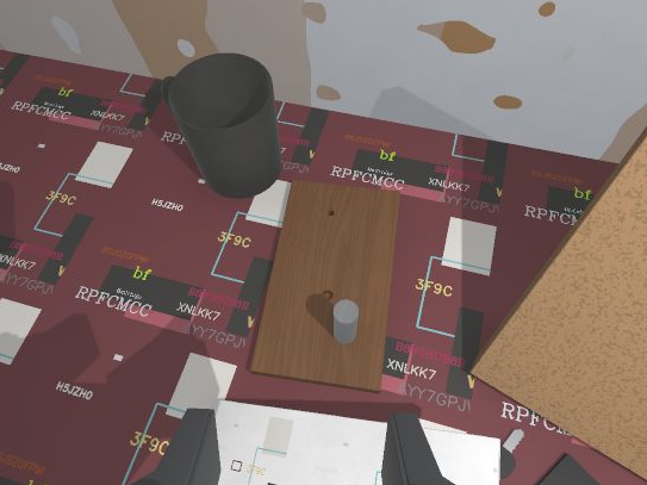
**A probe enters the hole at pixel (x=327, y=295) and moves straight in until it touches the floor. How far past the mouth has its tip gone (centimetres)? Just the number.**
0.5

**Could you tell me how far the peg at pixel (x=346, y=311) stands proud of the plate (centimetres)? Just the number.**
4.8

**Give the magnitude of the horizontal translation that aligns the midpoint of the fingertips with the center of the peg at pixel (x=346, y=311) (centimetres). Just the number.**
9.6

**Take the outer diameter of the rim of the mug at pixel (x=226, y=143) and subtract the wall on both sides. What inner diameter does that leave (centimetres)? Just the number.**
8.0

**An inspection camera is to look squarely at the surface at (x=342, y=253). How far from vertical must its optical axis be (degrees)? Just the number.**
0

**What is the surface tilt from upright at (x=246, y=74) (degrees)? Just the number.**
1

